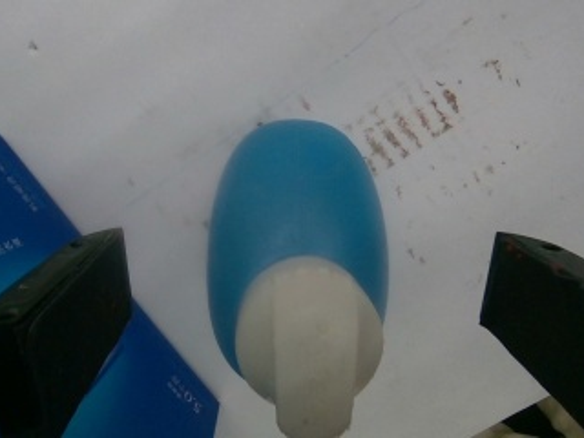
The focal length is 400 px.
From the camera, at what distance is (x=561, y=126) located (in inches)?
10.63

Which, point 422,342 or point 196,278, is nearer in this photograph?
point 196,278

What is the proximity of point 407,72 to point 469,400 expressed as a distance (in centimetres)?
24.6

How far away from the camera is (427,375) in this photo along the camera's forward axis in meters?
0.301

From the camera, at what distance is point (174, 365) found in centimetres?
26.2

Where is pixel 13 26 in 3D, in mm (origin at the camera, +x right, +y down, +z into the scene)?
(-161, -112, 217)

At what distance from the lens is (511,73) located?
0.849ft

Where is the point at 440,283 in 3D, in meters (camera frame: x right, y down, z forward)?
(0.104, 0.045, 0.285)

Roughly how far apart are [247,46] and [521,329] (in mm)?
208

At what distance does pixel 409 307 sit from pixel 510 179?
10.9 centimetres

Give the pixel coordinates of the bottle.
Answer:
(298,208)

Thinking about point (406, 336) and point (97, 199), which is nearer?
point (97, 199)

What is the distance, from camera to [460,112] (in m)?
0.260

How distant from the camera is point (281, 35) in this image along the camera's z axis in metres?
0.237

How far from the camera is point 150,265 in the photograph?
25.8 cm

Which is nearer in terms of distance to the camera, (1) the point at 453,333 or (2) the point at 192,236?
(2) the point at 192,236

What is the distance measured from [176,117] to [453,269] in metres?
0.212

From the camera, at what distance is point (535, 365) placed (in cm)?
8.7
